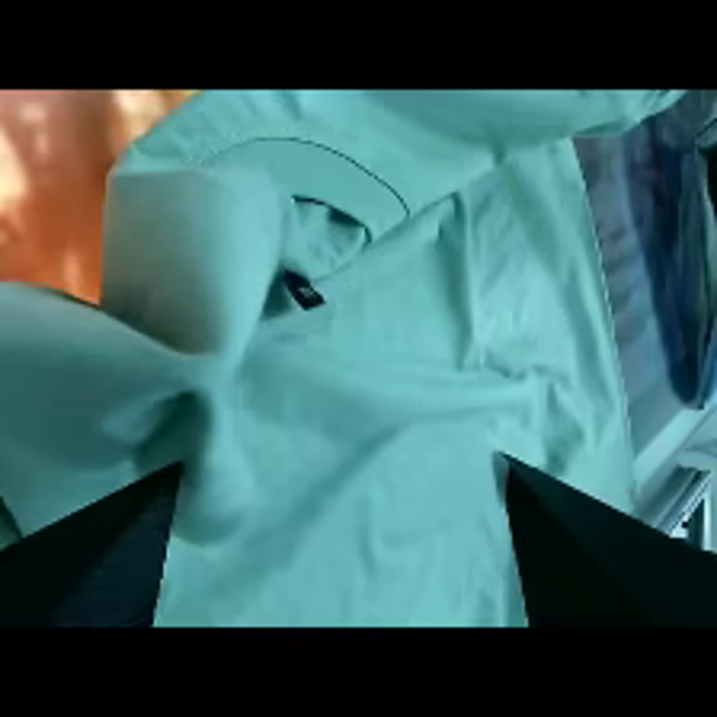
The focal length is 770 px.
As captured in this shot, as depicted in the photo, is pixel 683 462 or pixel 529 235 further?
pixel 683 462

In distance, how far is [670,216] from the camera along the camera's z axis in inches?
26.88

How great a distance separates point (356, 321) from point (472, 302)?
0.103 metres

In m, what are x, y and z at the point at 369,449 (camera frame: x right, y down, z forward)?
(0.017, 0.039, 0.378)

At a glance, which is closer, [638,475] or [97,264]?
[97,264]

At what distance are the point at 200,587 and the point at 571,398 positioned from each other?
33.9cm

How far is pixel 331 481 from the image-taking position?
0.357 m

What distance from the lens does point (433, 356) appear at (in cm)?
41.5

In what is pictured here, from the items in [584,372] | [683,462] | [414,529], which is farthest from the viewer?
[683,462]

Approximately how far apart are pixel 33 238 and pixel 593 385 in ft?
1.428

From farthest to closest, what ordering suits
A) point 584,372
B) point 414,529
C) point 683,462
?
point 683,462 > point 584,372 > point 414,529

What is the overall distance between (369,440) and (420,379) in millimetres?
50

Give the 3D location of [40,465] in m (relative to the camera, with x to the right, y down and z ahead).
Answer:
(-0.091, 0.029, 0.237)

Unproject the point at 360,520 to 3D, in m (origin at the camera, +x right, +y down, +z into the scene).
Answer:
(0.013, 0.073, 0.376)

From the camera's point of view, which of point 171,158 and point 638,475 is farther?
point 638,475

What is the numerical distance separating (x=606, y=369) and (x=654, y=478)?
0.685 ft

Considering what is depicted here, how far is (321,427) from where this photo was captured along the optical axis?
34.9 centimetres

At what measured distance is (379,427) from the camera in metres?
0.382

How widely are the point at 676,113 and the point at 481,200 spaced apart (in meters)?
0.335

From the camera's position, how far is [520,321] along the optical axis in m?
0.485

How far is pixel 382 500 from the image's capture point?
389 millimetres

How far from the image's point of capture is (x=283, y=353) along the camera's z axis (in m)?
0.327

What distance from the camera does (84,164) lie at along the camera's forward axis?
282 mm
